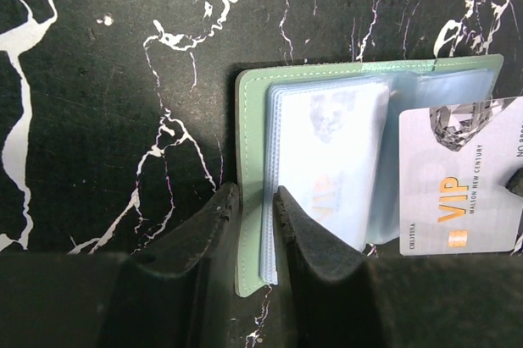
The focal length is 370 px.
**Question:** Would a small move of the gripper to the camera's left take it farther from the credit card at (458, 174)?
**Answer:** Yes.

**Question:** Camera's-eye view: which sideways move, right or left, would carry the gripper clear of the credit card at (458, 174)?
**Answer:** Left.

